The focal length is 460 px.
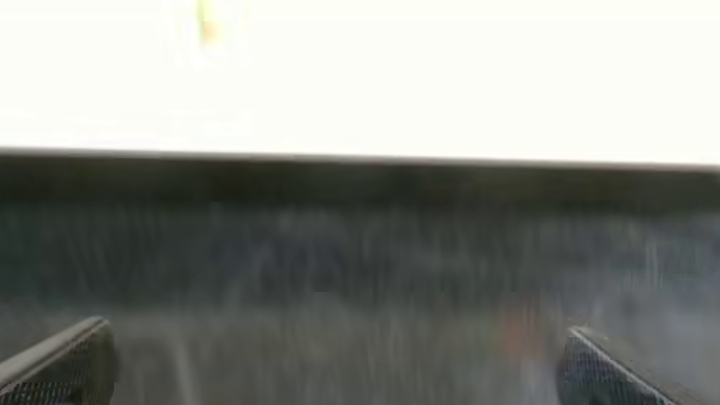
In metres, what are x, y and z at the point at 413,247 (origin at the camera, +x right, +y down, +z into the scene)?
(0.041, 0.035, 0.363)

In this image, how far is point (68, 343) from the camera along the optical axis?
3.22 inches

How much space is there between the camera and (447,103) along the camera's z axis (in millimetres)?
380

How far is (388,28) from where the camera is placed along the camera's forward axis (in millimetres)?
444

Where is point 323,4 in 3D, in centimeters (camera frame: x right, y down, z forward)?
(-3.4, -18.4, 42.4)

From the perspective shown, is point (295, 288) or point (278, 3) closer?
point (295, 288)

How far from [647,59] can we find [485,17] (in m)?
0.185

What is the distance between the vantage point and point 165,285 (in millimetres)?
306

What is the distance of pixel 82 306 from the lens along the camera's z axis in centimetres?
28.4

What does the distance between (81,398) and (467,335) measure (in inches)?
9.73

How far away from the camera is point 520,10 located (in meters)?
0.447

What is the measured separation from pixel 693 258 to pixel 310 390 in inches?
12.77

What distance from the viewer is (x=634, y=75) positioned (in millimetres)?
481

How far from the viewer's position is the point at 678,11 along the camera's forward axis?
1.524 feet

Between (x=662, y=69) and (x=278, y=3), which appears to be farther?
(x=662, y=69)

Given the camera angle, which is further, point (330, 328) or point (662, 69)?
point (662, 69)

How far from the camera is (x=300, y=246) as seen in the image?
35.4 cm

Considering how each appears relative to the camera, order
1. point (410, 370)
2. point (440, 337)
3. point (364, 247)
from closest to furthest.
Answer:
point (410, 370) < point (440, 337) < point (364, 247)

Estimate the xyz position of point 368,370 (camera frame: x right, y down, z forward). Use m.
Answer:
(0.004, 0.096, 0.267)

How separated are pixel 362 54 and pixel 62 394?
1.378 feet

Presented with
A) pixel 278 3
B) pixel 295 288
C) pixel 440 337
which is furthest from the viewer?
pixel 278 3

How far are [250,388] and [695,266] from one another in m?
0.348

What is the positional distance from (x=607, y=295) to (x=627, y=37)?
0.286 m
